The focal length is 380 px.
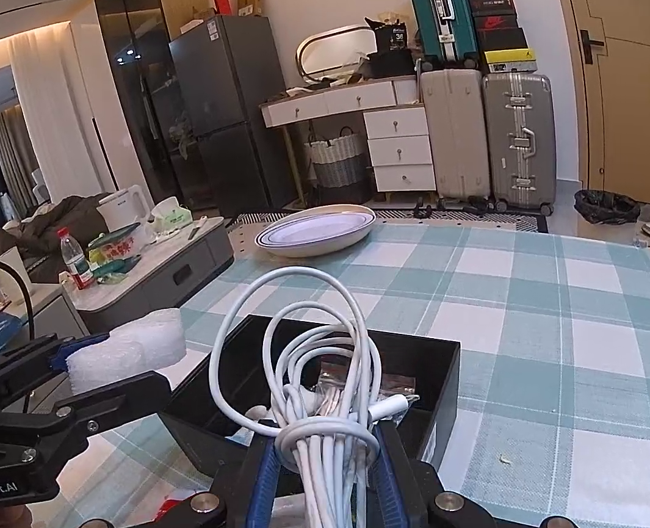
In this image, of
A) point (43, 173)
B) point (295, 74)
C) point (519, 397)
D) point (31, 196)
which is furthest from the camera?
point (31, 196)

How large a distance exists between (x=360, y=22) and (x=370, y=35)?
129mm

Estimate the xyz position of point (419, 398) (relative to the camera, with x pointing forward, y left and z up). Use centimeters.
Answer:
(25.4, -7.0, -9.6)

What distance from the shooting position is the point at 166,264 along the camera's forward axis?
1057 mm

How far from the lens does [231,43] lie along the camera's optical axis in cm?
203.8

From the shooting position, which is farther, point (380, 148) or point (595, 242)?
point (380, 148)

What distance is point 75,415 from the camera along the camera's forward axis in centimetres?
11.5

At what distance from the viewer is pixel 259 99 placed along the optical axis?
2283 millimetres

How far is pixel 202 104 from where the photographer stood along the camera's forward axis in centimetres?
230.6

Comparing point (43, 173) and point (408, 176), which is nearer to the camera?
point (408, 176)

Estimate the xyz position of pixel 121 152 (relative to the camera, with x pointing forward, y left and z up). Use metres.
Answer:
(2.958, 1.811, 1.097)

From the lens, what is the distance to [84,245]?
1.64 meters

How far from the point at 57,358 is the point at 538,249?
0.56 m

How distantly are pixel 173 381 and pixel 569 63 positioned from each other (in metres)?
2.42

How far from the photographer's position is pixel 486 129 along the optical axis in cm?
168.7

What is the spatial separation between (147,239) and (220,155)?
1373 millimetres

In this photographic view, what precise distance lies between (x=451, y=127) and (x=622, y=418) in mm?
1800

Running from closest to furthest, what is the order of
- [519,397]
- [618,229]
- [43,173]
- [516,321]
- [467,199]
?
[519,397], [516,321], [618,229], [467,199], [43,173]

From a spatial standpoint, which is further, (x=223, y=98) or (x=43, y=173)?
(x=43, y=173)

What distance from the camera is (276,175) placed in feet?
8.09

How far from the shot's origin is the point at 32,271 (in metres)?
1.39

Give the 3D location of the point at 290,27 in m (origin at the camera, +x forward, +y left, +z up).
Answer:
(2.242, 0.230, 1.687)

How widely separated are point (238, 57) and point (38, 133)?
2.15 m
